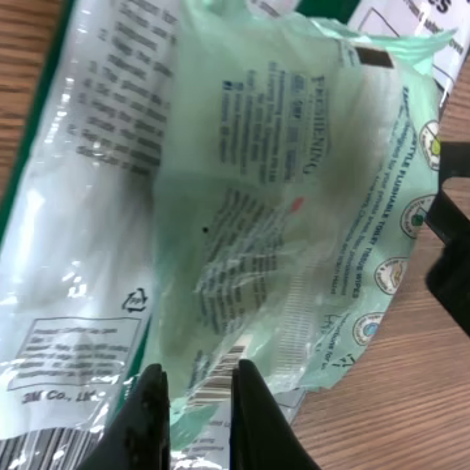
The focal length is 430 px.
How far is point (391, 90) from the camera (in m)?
0.11
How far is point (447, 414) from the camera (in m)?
0.27
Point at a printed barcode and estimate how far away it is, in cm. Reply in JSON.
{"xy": [48, 449], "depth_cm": 14.1}
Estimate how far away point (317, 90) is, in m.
0.10
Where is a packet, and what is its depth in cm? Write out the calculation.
Position in the image: (295, 183)
Edges: (155, 217), (406, 256)
Size in pixels = √((406 - 155)² + (256 - 217)²) = 254 px
True size ≈ 7.3 cm
Distance from the camera = focal length · true size / size in pixels = 430 · 7.3 / 254 = 12.4 cm
